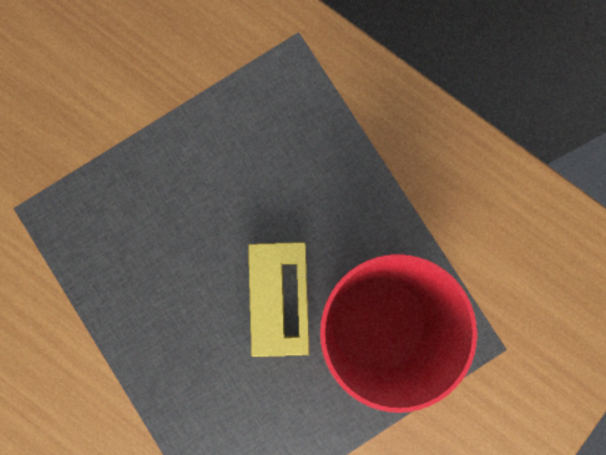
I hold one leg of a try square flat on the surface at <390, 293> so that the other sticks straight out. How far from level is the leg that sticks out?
90 degrees
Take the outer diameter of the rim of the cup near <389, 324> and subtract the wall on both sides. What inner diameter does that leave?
7.9 centimetres
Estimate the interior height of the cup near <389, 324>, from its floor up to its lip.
11.1 centimetres
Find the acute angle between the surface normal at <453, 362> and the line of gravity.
87 degrees
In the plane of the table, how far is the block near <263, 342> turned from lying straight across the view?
88 degrees
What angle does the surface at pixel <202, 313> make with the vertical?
90 degrees
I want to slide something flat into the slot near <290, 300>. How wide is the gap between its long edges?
1.1 centimetres
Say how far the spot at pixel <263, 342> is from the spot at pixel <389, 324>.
9.0 centimetres
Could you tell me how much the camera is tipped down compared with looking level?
84 degrees
